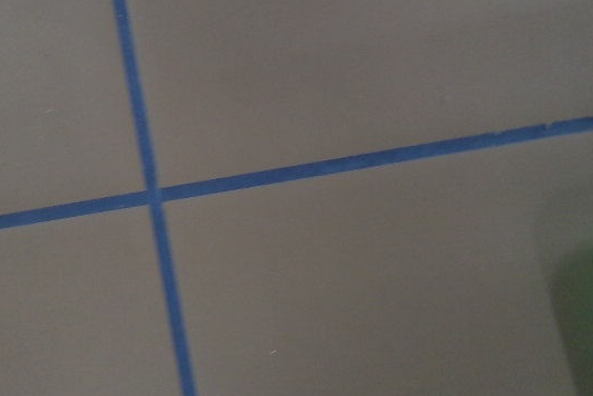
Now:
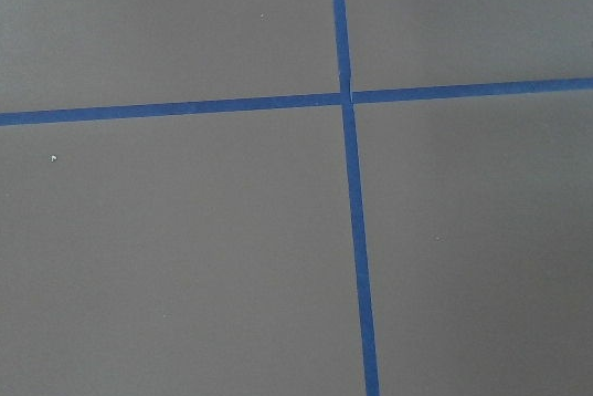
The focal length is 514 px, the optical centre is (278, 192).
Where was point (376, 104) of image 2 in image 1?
[187, 200]
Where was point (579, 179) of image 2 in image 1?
[432, 267]
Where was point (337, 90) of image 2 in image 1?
[143, 188]
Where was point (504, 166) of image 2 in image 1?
[340, 259]
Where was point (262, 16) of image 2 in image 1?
[53, 111]
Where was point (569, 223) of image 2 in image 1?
[423, 322]
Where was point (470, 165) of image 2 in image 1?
[301, 262]
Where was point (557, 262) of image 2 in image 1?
[410, 370]
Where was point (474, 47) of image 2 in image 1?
[297, 119]
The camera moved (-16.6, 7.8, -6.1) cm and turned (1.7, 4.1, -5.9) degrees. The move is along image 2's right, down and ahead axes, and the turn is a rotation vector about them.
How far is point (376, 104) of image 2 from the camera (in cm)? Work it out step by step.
Same point in image 1: (187, 200)
Lens distortion: small
With the camera's turn undone = (187, 200) rotated by (-1.7, -4.1, 5.9) degrees = (147, 204)
Shift in x = 147 - 376 = -229 px
Pixels from centre = 147 - 278 = -131 px
Depth = (focal length * move right - pixels from centre * move ahead) / shift = (514 * (-16.6) - (-131) * (-6.1)) / (-229) = (-8532.4 - 799.1) / (-229) = -9331.5 / (-229) = 40.7 cm
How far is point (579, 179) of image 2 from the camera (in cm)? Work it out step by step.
Same point in image 1: (432, 267)
Lens distortion: small
With the camera's turn undone = (432, 267) rotated by (-1.7, -4.1, 5.9) degrees = (384, 295)
Shift in x = 384 - 579 = -195 px
Pixels from centre = 384 - 278 = 106 px
Depth = (focal length * move right - pixels from centre * move ahead) / shift = (514 * (-16.6) - 106 * (-6.1)) / (-195) = (-8532.4 - (-646.6)) / (-195) = -7885.8 / (-195) = 40.4 cm
